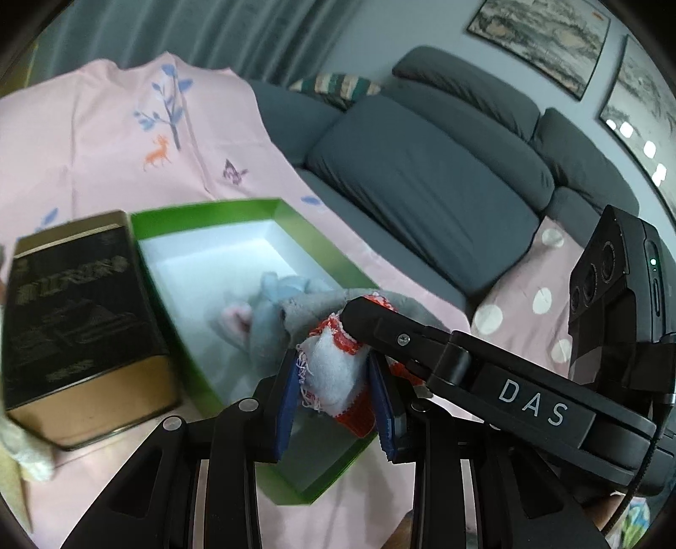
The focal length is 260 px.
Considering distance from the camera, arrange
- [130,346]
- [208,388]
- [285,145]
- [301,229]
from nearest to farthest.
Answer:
[130,346] < [208,388] < [301,229] < [285,145]

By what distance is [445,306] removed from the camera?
45.1 cm

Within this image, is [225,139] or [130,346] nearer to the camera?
[130,346]

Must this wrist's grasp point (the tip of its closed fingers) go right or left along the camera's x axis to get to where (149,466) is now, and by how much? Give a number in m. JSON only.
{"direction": "left", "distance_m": 0.051}

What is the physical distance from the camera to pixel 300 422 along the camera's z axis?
195mm

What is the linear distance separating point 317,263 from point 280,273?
5.2 cm

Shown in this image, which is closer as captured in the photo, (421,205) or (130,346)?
(130,346)

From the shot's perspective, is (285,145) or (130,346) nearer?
(130,346)

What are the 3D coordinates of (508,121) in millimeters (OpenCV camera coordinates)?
(571, -550, 579)

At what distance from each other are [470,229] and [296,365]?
61.4 cm

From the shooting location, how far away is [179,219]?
22.9 cm

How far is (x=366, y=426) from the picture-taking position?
0.103m

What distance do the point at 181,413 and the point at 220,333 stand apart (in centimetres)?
8.8

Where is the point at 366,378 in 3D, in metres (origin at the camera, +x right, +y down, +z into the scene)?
(0.013, 0.038, 0.104)

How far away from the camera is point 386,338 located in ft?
0.305

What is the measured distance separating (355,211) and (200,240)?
462 mm

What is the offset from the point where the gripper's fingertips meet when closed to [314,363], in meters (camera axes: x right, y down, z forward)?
(-0.008, -0.005, -0.029)

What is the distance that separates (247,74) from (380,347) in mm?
1230

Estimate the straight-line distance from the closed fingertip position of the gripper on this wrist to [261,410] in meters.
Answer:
0.062

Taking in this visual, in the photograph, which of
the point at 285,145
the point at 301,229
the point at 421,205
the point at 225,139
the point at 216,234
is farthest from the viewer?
the point at 285,145

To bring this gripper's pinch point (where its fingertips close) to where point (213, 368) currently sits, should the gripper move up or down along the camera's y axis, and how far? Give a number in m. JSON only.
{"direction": "down", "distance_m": 0.034}

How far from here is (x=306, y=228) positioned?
30.9cm

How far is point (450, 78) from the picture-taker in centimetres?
60.2

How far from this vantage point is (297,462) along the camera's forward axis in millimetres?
164

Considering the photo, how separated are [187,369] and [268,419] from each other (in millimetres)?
98

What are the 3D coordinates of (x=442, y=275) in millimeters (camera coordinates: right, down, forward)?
(272, -33, 622)

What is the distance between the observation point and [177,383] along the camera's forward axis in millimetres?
147
